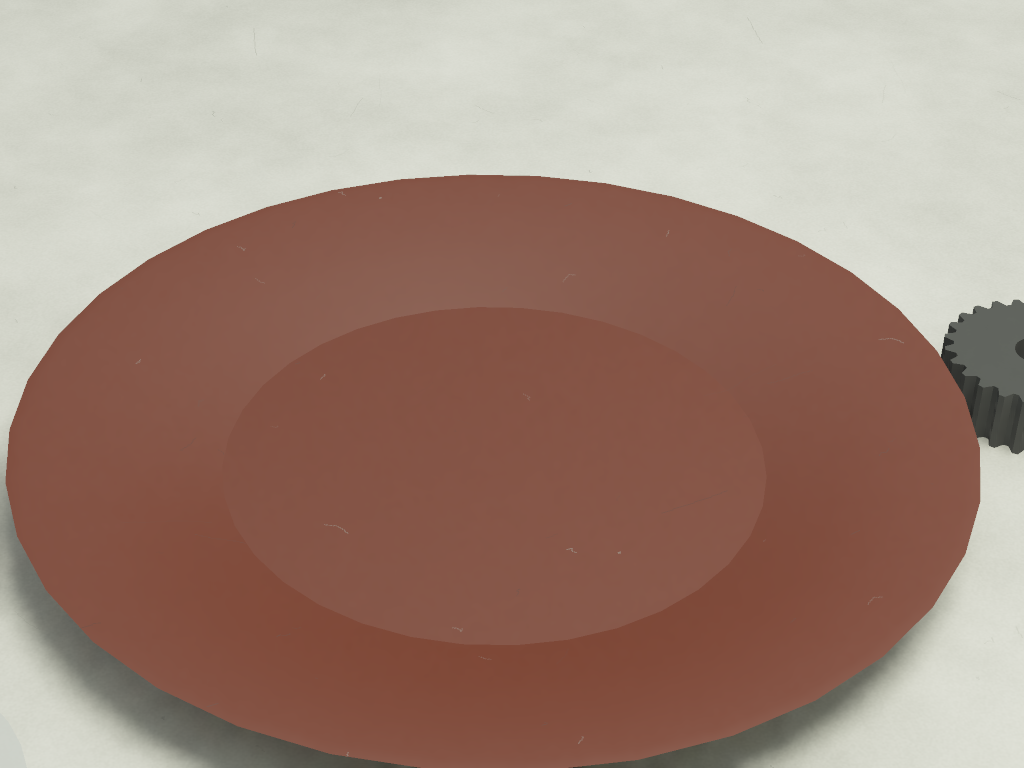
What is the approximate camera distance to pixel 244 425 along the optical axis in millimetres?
498

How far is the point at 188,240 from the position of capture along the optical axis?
54.5 centimetres

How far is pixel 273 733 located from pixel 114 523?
85 millimetres

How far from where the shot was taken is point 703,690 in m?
0.408

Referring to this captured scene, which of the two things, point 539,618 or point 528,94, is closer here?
point 539,618

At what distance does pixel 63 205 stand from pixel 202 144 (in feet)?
0.180

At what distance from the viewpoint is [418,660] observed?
1.390ft

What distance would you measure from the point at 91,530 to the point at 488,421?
0.109 meters

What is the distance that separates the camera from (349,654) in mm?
423

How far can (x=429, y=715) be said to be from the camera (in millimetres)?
402

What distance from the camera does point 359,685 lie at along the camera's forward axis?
411 mm

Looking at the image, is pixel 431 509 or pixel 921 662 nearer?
pixel 921 662

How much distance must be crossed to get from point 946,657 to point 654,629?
0.067 meters

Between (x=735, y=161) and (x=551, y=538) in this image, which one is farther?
(x=735, y=161)

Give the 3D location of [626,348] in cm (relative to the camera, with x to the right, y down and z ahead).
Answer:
(3.2, -1.0, 52.9)

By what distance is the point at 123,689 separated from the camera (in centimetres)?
42.6

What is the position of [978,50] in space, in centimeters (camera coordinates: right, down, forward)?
(16.8, -12.0, 69.2)
